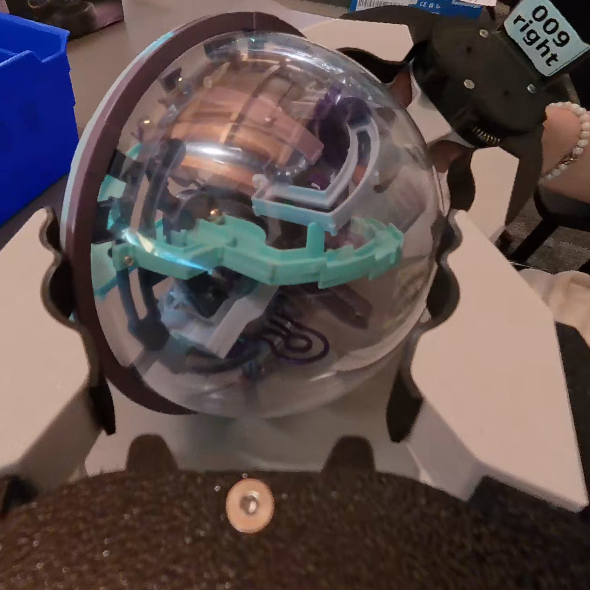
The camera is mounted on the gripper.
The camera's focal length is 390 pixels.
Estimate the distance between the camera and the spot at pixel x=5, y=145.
Estimated at 21.9 centimeters.

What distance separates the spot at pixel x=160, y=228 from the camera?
About 10.2 centimeters from the camera.

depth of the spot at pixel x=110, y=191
Close to 10.1 centimeters.

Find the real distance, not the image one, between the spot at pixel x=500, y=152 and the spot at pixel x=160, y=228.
The distance is about 18.0 centimeters.

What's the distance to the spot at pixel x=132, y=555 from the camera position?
About 4.9 centimeters.

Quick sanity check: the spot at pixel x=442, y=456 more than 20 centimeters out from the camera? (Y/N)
N

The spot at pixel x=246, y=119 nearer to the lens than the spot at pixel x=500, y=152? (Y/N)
Y

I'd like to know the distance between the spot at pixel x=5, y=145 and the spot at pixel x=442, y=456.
Best guess: 28.4 centimeters.

